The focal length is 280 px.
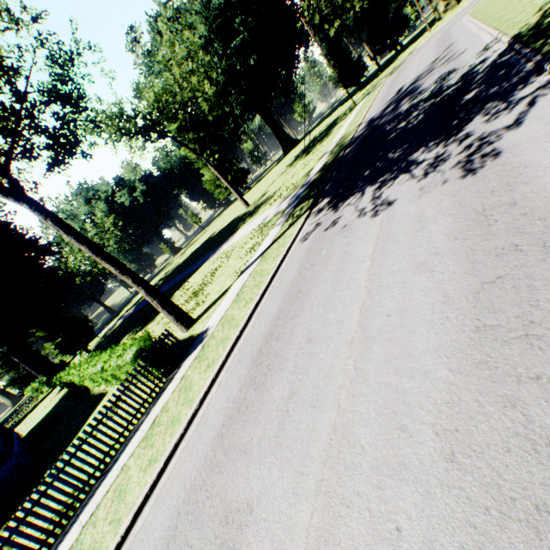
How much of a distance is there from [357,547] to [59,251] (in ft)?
160

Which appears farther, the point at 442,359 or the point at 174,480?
the point at 174,480

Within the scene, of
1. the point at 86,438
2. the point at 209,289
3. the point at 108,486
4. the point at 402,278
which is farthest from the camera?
the point at 209,289

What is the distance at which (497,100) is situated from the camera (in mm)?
8406

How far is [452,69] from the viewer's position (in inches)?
600

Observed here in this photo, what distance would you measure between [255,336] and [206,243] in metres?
34.7

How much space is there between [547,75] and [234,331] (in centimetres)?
1147

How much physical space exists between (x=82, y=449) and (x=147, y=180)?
237 ft

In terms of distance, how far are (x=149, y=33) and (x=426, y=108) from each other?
5529 centimetres

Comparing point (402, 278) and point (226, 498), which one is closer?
point (226, 498)

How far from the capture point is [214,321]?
1122 cm

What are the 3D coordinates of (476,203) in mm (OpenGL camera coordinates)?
(4056, 1444, -5535)

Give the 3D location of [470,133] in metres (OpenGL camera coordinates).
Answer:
(5.70, 4.12, -8.02)

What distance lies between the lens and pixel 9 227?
28828 millimetres

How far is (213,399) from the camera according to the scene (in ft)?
23.2

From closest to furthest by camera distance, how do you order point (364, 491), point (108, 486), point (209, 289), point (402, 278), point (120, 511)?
point (364, 491) < point (402, 278) < point (120, 511) < point (108, 486) < point (209, 289)

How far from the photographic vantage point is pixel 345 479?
3.44 m

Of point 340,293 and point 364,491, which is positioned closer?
point 364,491

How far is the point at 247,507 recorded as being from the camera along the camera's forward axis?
409 cm

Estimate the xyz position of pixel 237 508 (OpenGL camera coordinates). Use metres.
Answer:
(-0.57, -3.56, -4.20)

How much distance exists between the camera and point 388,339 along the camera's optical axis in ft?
15.0

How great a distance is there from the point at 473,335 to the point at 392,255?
9.37 ft

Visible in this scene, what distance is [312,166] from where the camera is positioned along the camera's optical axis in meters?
24.7
